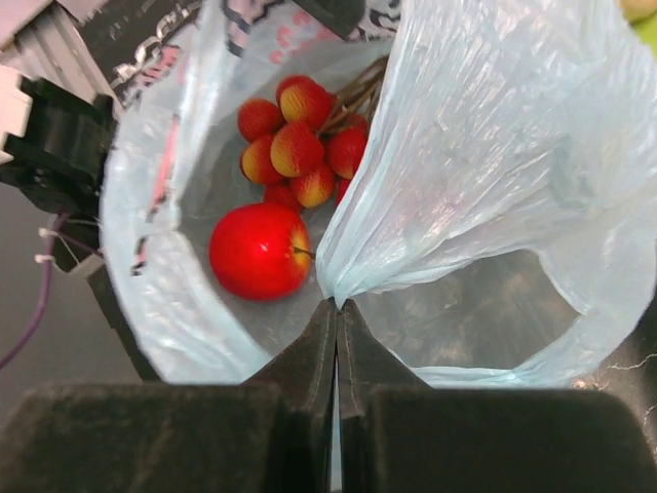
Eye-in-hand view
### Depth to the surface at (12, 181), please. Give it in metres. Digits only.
0.345

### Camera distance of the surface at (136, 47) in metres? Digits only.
0.525

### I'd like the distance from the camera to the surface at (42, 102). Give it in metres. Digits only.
0.327

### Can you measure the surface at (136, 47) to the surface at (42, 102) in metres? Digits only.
0.236

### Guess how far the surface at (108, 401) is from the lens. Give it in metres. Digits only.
0.033

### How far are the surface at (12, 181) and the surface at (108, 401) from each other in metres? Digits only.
0.388

